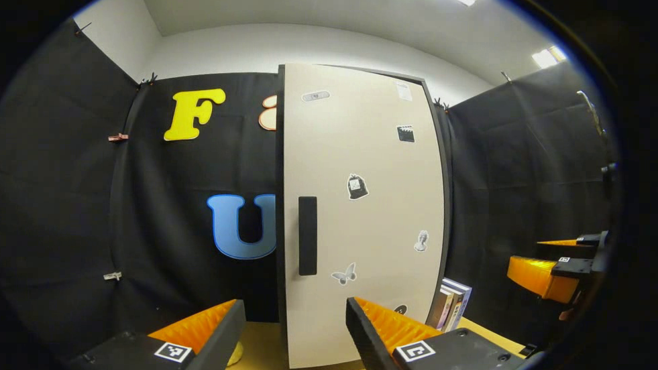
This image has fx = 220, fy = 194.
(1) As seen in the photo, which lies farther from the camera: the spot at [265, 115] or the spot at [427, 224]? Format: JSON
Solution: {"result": "spot at [265, 115]"}
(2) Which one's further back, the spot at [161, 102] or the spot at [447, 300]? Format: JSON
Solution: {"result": "spot at [161, 102]"}
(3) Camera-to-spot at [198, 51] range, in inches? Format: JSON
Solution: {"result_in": 34.9}
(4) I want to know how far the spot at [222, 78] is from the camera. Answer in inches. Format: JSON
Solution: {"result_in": 34.6}
